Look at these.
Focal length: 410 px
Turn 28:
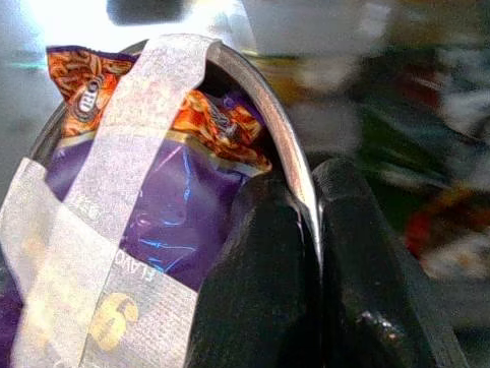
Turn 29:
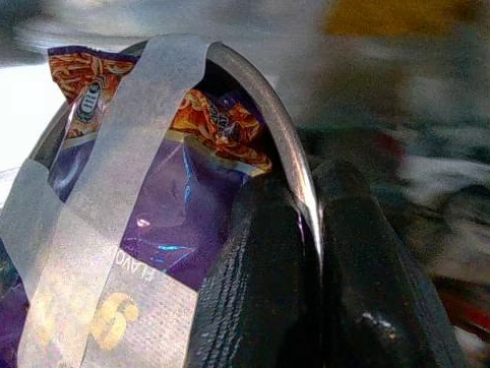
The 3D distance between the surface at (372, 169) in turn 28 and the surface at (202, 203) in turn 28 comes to thirty-three centimetres.
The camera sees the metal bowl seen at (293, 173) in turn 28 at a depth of nine centimetres.
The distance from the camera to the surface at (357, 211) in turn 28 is seven centimetres.
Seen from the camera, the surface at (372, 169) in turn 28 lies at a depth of forty-one centimetres.
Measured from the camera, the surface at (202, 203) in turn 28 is eleven centimetres away.
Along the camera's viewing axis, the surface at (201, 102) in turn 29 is eleven centimetres out.
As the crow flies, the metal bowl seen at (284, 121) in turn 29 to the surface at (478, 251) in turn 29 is twenty-five centimetres.
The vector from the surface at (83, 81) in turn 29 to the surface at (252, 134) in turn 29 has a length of seven centimetres.
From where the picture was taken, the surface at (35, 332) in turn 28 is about fourteen centimetres away.
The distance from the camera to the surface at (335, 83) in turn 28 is forty-nine centimetres.
